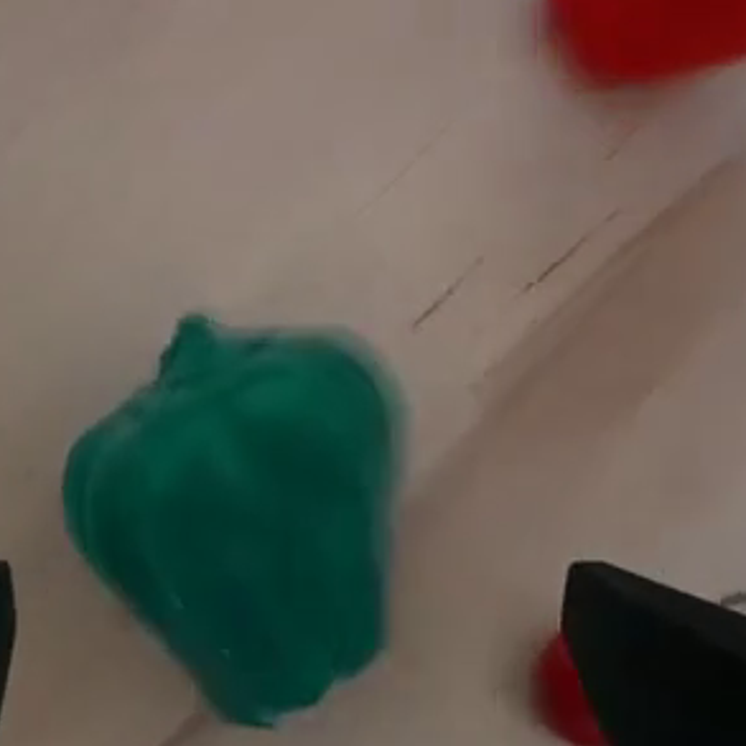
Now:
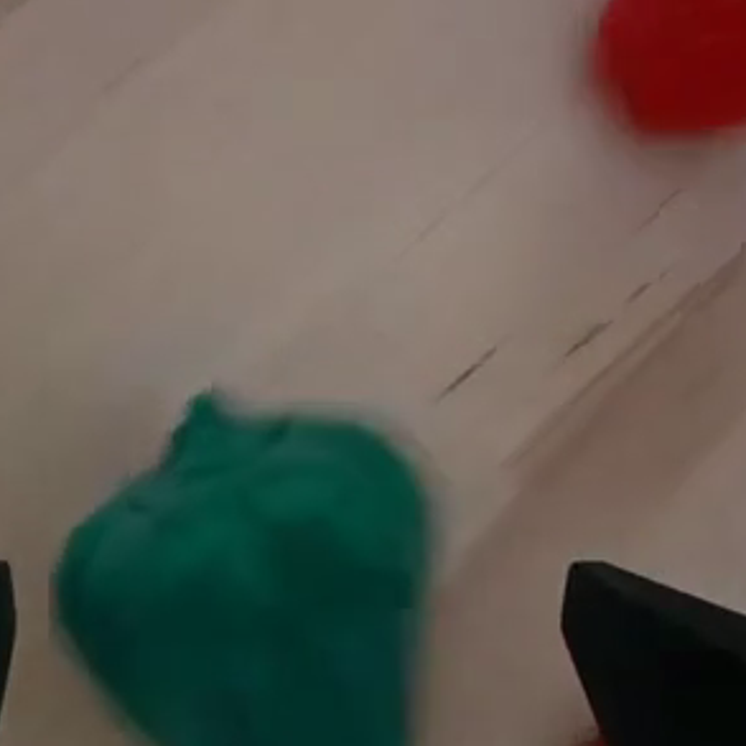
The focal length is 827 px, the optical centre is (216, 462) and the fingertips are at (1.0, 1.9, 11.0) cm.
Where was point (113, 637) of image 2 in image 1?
[114, 536]
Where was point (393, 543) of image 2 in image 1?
[364, 442]
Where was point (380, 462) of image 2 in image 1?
[353, 372]
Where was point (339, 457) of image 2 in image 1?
[316, 366]
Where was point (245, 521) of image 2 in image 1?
[229, 422]
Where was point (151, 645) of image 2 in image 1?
[149, 532]
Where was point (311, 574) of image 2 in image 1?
[290, 467]
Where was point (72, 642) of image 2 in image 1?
[78, 546]
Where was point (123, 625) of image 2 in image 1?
[123, 522]
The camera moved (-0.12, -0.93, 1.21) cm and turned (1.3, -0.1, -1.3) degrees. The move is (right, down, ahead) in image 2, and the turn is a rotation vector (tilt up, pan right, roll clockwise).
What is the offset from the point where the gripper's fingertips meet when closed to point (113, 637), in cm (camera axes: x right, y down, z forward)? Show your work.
In image 1: (114, 536)
Lens distortion: small
With the camera's turn undone = (114, 536) rotated by (-1.3, 0.1, 1.3) degrees = (113, 553)
Parallax in y = 553 − 637 = -84 px
Pixels from centre = 553 − 462 = 91 px
Depth = (focal length × move down − pixels from centre × move ahead) / parallax = (827 × (-0.93) − 91 × 1.21) / (-84) = (-769.11 − 110.11) / (-84) = -879.22 / (-84) = 10.5 cm
Right of the camera = (x − centre x) × depth / focal length = (113 − 216) × 10.5 / 827 = -1.3 cm
Down from the camera = (y − centre y) × depth / focal length = (637 − 462) × 10.5 / 827 = 2.2 cm
From the fingertips = (right, down, depth) − fingertips = (-1.3, 2.2, 10.5) − (1.0, 1.9, 11.0) = (-2.3, 0.3, -0.5) cm
If I closed now, would that point be between the fingertips? maybe
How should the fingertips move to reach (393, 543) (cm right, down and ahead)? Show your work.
In image 1: (364, 442)
Lens distortion: small
With the camera's turn undone = (364, 442) rotated by (-1.3, 0.1, 1.3) degrees = (366, 464)
Parallax in y = 464 − 543 = -79 px
Pixels from centre = 464 − 462 = 2 px
Depth = (focal length × move down − pixels from centre × move ahead) / parallax = (827 × (-0.93) − 2 × 1.21) / (-79) = (-769.11 − 2.42) / (-79) = -771.53 / (-79) = 9.8 cm
Right of the camera = (x − centre x) × depth / focal length = (393 − 216) × 9.8 / 827 = 2.1 cm
Down from the camera = (y − centre y) × depth / focal length = (543 − 462) × 9.8 / 827 = 1.0 cm
From the fingertips = (right, down, depth) − fingertips = (2.1, 1.0, 9.8) − (1.0, 1.9, 11.0) = (1.1, -0.9, -1.2) cm
If I closed now, would that point be between the fingertips? maybe
